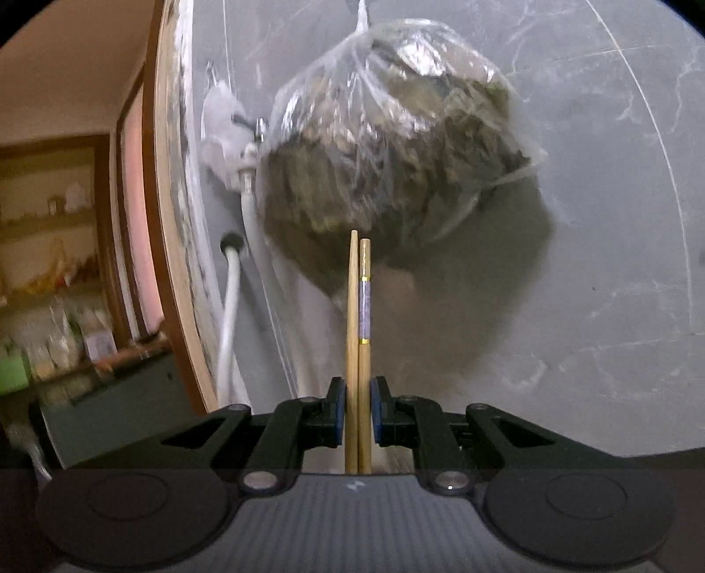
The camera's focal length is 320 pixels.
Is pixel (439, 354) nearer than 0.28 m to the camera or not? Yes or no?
no
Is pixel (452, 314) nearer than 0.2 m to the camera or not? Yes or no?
no
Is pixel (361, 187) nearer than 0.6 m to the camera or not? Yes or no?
yes
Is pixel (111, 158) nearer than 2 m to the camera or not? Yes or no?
yes
